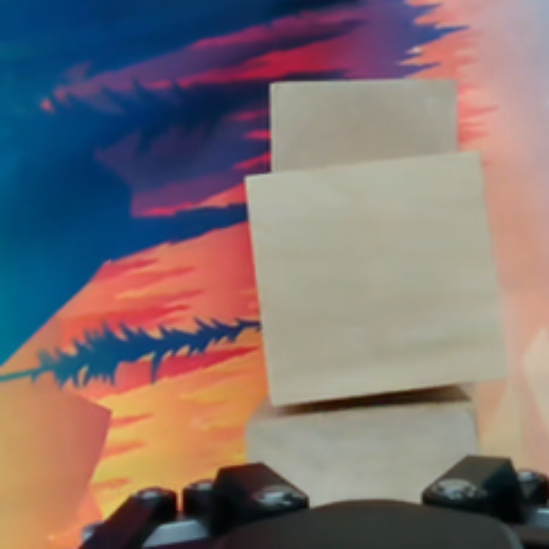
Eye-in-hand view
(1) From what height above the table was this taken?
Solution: 0.377 m.
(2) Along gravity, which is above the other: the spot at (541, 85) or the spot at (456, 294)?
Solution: The spot at (456, 294).
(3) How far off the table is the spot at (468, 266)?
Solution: 0.118 m.
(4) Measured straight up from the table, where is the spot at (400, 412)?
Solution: 0.118 m.
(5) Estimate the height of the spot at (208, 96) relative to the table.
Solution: 0.000 m.
